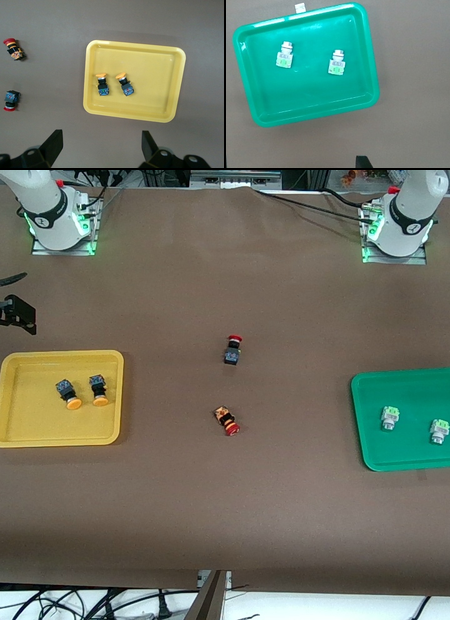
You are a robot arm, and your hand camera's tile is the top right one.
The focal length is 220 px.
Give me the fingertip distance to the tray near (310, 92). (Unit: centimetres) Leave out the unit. 41.9
